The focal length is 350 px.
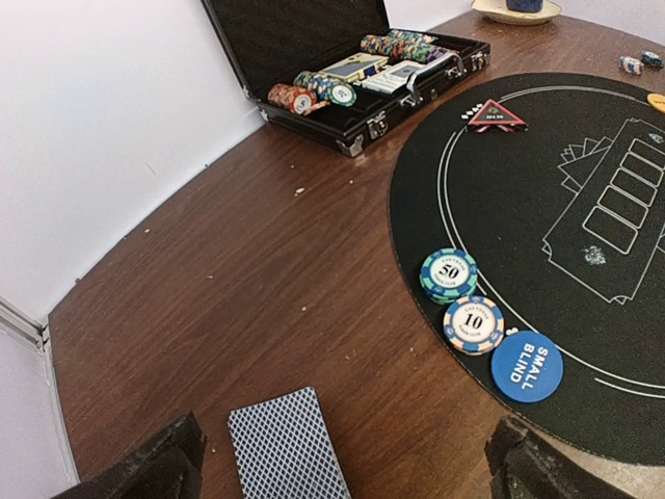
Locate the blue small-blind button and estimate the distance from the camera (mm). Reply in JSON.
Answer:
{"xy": [527, 366], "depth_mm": 192}

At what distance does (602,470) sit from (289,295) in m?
0.26

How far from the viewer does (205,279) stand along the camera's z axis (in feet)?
1.05

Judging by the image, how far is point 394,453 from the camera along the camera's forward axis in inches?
7.46

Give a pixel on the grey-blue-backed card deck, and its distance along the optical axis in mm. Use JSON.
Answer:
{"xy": [288, 447], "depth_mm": 189}

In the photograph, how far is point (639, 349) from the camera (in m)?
0.17

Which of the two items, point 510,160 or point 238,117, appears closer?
point 510,160

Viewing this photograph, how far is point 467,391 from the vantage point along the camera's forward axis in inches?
7.91

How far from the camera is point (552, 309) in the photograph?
0.21 m

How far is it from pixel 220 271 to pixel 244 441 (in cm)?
17.1

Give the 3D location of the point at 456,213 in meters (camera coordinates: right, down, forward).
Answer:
(0.098, -0.039, 0.285)

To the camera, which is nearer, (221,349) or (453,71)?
(221,349)

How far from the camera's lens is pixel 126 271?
36.7cm

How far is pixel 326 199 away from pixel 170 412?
242 millimetres

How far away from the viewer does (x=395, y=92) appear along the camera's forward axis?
36.7cm

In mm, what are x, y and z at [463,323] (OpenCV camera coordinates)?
(80, 41, 215)

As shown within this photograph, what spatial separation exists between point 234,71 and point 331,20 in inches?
7.03

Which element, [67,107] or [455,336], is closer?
[455,336]

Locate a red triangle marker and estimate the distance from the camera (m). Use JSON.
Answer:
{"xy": [495, 114], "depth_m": 0.340}

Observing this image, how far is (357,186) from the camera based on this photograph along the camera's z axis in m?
0.34
